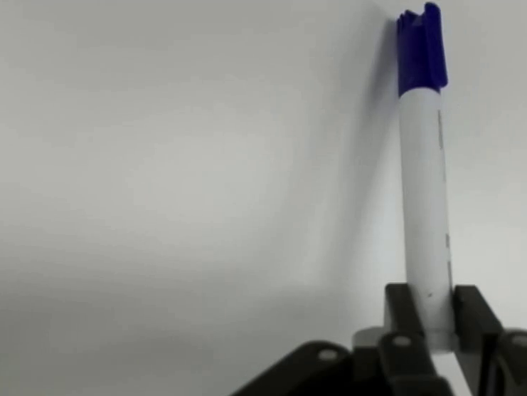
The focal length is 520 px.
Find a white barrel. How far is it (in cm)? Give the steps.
Pixel: (423, 177)
Opposite edges: (417, 88), (433, 351)
Size in the image = √((433 - 417)² + (351 - 88)²) = 263 px
Actual size ≈ 9.0 cm
Distance = focal length × actual size / size in the image = 520 × 9.0 / 263 = 17.8 cm
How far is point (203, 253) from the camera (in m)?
0.175
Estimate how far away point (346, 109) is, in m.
0.196
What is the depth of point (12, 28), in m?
0.144
